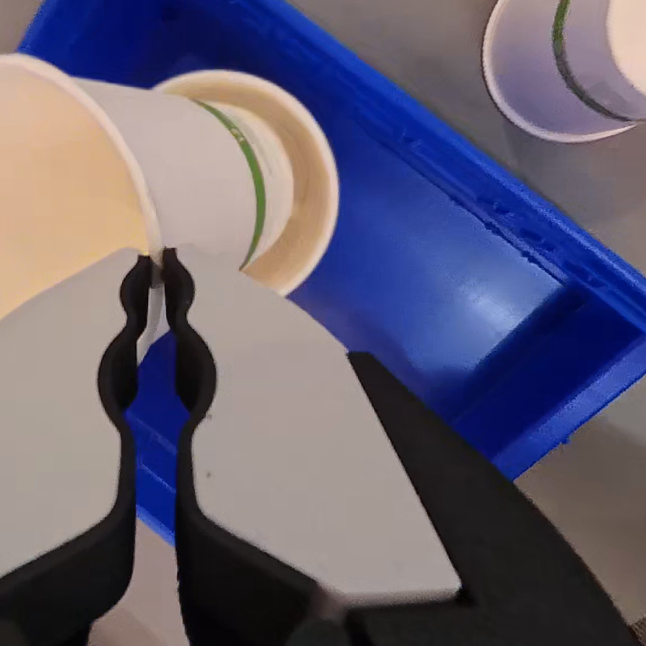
what depth is the surface at (321,246) at
About 0.233 m

Which one is farther, camera-wise: the surface at (269,151) or the surface at (0,420)?
The surface at (269,151)

the surface at (296,136) or the surface at (521,102) nearer to camera
The surface at (296,136)

what is distance of the surface at (64,253) to the camera
About 0.165 m

The surface at (355,139) and the surface at (0,420): distance?
About 0.288 m

Camera distance of the surface at (355,139)?
About 0.336 m

How long would a straight line from the surface at (521,102) to the surface at (296,136) be?
About 0.139 m

Straight-line distance, the surface at (269,151) to the surface at (64,253)?
About 0.079 m

